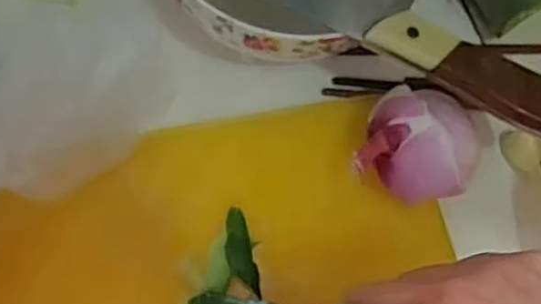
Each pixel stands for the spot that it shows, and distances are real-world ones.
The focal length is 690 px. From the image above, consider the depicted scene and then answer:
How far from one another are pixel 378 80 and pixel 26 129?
0.233 metres

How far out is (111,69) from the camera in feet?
1.341

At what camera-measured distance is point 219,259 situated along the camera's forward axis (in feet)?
1.341

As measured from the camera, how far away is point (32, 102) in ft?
1.246

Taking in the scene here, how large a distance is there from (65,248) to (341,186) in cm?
17.6

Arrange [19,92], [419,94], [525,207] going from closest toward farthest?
[19,92] → [419,94] → [525,207]

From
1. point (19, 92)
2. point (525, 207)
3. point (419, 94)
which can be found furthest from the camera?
point (525, 207)

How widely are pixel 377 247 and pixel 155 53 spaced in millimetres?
181

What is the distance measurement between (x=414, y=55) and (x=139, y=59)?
0.161m

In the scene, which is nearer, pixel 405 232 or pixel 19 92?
pixel 19 92

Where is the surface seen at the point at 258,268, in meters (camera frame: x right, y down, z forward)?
(-0.009, 0.069, 0.416)

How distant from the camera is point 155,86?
1.383 ft

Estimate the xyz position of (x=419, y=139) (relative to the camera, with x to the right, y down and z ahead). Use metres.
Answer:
(0.082, -0.008, 0.403)

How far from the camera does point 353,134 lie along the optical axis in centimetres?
46.3

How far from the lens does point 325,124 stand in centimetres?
46.4

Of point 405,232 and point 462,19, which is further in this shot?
point 462,19

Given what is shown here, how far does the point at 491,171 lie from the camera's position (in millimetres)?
474

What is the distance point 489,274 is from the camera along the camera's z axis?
28.7 centimetres

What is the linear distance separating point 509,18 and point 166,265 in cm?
27.8

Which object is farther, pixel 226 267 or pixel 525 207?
pixel 525 207

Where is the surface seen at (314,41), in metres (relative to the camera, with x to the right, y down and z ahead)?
(0.024, -0.062, 0.391)

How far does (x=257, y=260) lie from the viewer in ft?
1.370

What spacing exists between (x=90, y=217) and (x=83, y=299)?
0.155 feet
